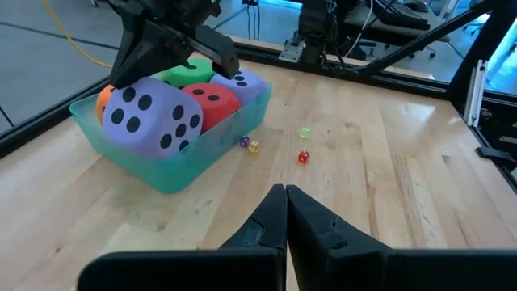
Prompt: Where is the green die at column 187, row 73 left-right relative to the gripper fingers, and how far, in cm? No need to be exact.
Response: left 13 cm

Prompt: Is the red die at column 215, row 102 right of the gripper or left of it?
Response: left

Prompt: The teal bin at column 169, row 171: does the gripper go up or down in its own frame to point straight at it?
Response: down

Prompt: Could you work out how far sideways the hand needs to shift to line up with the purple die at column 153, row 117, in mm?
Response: left 126 mm

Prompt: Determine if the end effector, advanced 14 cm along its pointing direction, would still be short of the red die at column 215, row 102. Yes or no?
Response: yes

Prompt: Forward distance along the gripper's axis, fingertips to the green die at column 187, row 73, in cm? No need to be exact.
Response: approx. 33 cm

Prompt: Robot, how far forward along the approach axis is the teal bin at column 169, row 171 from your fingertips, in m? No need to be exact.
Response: approx. 0.18 m

